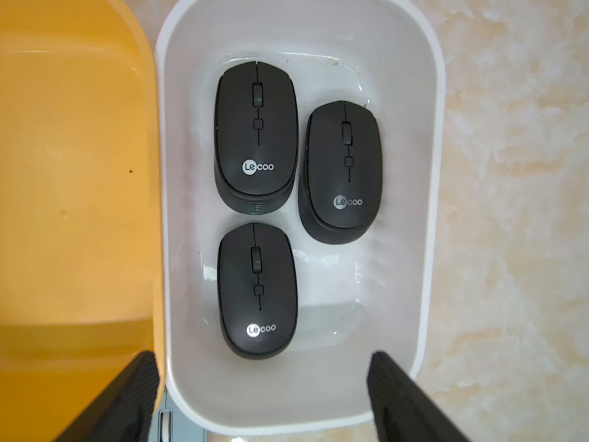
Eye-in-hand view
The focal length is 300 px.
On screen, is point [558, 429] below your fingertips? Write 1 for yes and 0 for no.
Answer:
1.
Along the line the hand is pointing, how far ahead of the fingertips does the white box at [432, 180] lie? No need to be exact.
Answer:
Around 10 centimeters to go.
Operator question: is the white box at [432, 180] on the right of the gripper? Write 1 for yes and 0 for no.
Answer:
1
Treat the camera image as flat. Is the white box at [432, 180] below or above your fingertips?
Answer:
The white box at [432, 180] appears above the fingertips in the camera image.
